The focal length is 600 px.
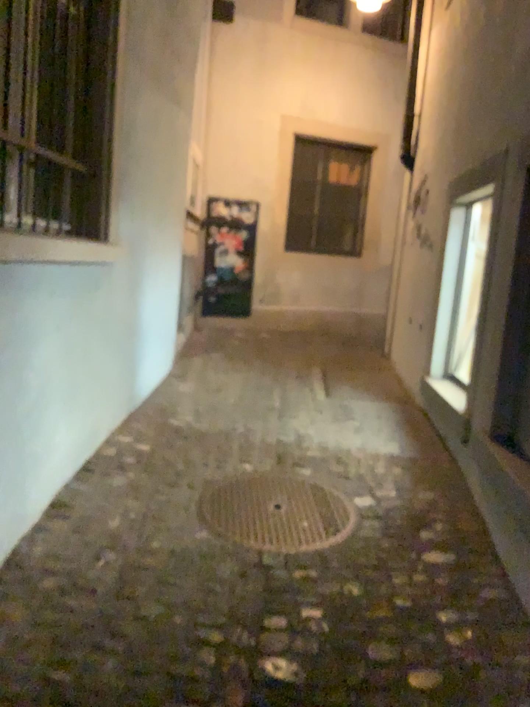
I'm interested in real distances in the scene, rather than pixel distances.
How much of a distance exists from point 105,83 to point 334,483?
2.25 m

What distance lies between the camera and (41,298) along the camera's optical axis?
2.32 m

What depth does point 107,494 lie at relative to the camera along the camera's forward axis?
2.60 m

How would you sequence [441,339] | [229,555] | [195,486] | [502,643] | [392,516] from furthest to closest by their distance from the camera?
1. [441,339]
2. [195,486]
3. [392,516]
4. [229,555]
5. [502,643]

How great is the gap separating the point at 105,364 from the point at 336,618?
71.0 inches

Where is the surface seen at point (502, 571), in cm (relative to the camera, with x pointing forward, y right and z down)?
(215, 86, 81)

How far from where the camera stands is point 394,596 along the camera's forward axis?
2.04 m

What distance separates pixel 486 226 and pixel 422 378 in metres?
1.60

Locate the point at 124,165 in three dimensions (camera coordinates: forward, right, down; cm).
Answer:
(312, -73, -94)

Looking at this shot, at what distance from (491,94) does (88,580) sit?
2878 millimetres

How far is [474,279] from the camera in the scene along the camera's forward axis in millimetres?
3203

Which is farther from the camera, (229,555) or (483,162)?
(483,162)

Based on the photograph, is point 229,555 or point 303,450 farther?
point 303,450

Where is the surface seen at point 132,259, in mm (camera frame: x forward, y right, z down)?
(3492, -768, -503)

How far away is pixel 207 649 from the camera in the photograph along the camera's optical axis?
5.68ft

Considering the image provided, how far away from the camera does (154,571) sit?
2.09 meters

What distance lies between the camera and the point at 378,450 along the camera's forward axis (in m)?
3.37

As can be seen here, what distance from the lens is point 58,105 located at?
8.14ft

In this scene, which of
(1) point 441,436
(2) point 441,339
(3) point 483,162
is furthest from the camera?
(2) point 441,339

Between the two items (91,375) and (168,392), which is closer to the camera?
(91,375)

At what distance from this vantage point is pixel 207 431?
3.46m

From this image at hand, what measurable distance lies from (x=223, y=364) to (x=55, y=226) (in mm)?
2677

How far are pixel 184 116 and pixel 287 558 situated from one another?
3.28m
